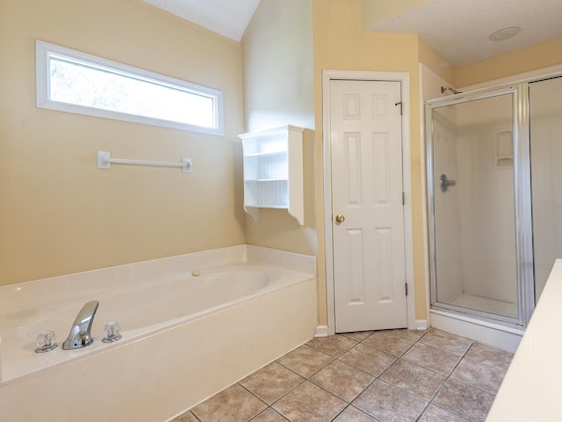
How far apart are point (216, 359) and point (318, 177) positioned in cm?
144

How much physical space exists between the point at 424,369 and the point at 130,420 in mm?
1657

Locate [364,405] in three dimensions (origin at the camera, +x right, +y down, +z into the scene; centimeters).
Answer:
(44, 103, 154)

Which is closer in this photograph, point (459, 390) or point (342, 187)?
point (459, 390)

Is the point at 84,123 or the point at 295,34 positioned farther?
the point at 295,34

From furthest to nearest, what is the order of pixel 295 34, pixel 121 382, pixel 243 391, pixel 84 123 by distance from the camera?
1. pixel 295 34
2. pixel 84 123
3. pixel 243 391
4. pixel 121 382

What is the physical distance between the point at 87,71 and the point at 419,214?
2.67m

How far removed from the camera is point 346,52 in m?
2.30

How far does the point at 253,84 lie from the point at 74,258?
6.72ft

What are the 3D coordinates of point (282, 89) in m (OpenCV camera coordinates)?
(0.02, -1.05, 2.54)

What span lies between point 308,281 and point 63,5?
250 cm

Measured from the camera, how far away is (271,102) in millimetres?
2655

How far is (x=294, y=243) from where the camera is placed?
251 centimetres

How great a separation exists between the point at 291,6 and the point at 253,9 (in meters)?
0.52

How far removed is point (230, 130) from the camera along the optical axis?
288 cm

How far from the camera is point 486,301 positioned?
2383mm

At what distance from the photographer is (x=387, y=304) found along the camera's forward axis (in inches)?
92.9

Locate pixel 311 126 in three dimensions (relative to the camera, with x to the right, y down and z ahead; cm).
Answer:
(24, -66, 232)

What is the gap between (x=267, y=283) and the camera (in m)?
2.40

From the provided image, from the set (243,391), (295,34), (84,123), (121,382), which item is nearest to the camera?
(121,382)

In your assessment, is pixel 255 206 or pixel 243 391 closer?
pixel 243 391

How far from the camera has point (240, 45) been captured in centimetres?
293

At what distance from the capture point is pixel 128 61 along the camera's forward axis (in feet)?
7.44
